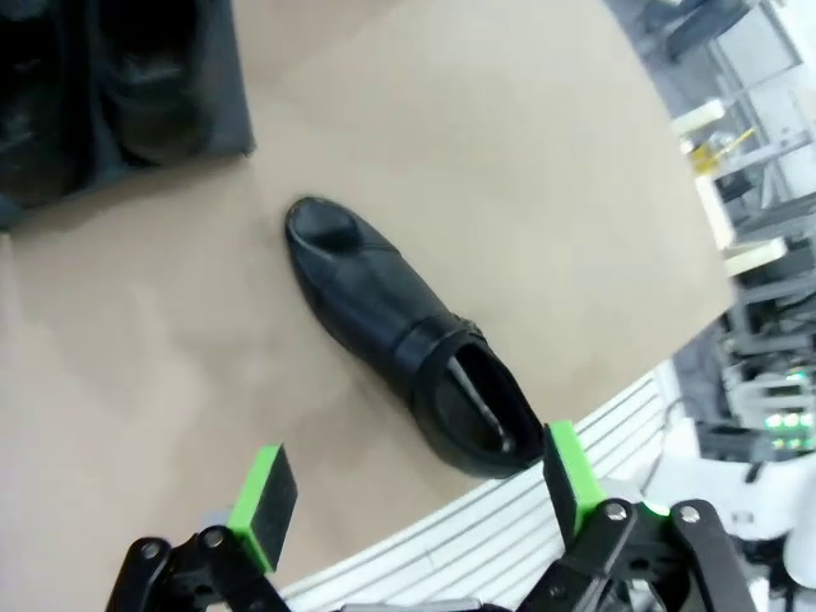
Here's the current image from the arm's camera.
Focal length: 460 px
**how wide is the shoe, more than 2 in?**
yep

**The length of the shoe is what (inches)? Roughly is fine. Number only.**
11

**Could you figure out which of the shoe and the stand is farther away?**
shoe

